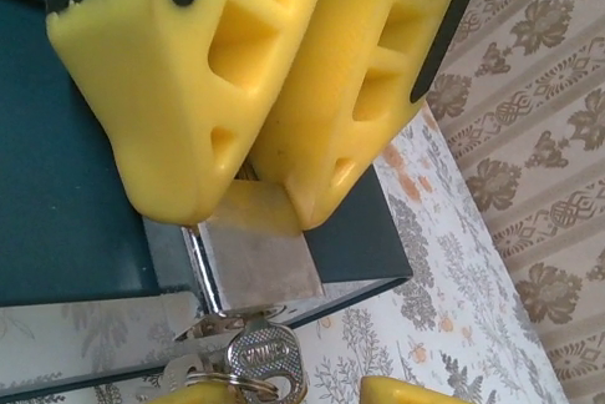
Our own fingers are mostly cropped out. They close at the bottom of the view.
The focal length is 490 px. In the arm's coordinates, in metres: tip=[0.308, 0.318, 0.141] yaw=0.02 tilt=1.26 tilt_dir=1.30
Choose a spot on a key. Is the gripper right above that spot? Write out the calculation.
Key: pixel (267, 363)
Going straight down, the gripper lands at: (298, 400)
Error right in the picture ≈ -0.013 m
Error up in the picture ≈ 0.002 m
Picture right, in the arm's axes = (cos(yaw), sin(yaw)) = (cos(0.02), sin(0.02)) = (1.000, 0.020)
Picture up, in the arm's axes = (-sin(yaw), cos(yaw)) = (-0.020, 1.000)
Move = error right × picture right + error up × picture up = -0.013 × (1.000, 0.020) + 0.002 × (-0.020, 1.000) = (-0.013, 0.002) m
Goal = tip + move = (0.308, 0.318) + (-0.013, 0.002) = (0.295, 0.320) m
Distance to move = √((-0.013)² + 0.002²) = 0.013 m
Lined up (within 0.02 m)? 0.013 < 0.02, so yes
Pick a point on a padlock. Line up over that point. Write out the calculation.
Padlock: pixel (258, 259)
Going straight down, the gripper lands at: (298, 400)
Error right in the picture ≈ -0.022 m
Error up in the picture ≈ 0.015 m
Picture right, in the arm's axes = (cos(yaw), sin(yaw)) = (cos(0.02), sin(0.02)) = (1.000, 0.020)
Picture up, in the arm's axes = (-sin(yaw), cos(yaw)) = (-0.020, 1.000)
Move = error right × picture right + error up × picture up = -0.022 × (1.000, 0.020) + 0.015 × (-0.020, 1.000) = (-0.022, 0.015) m
Goal = tip + move = (0.308, 0.318) + (-0.022, 0.015) = (0.286, 0.333) m
Distance to move = √((-0.022)² + 0.015²) = 0.027 m
Lined up before the move (within 0.02 m)? 0.027 ≥ 0.02, so no
